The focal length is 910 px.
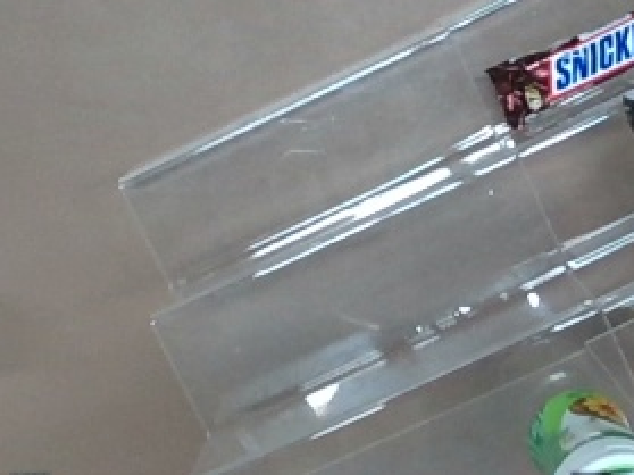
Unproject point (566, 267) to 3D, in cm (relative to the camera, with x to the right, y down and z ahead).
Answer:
(16.3, 1.9, 58.2)

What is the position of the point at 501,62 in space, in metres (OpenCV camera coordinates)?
(0.114, -0.109, 0.549)

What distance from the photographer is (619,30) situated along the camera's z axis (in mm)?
487

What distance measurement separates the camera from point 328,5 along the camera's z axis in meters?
0.56

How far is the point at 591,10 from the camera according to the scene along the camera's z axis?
0.55 meters

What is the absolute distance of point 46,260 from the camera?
60.4 centimetres

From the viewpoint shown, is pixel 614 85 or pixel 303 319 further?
pixel 303 319

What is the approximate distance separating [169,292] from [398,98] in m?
0.20

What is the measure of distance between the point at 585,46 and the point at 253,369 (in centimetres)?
29.3

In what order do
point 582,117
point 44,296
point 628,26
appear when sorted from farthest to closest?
point 44,296
point 582,117
point 628,26

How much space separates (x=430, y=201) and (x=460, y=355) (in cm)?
9.8

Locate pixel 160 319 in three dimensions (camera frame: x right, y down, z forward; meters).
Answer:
(-0.101, 0.053, 0.598)

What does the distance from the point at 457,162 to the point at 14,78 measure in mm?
287

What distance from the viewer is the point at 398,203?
22.50 inches

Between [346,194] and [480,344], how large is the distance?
12.5 centimetres

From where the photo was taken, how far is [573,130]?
0.56 metres

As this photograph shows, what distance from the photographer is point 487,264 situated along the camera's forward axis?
1.903ft

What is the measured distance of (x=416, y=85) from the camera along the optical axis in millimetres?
562

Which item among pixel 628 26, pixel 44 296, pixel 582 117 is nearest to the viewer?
pixel 628 26

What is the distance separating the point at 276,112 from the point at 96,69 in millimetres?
118

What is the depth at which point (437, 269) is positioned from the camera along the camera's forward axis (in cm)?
58.2

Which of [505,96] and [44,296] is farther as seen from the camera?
[44,296]
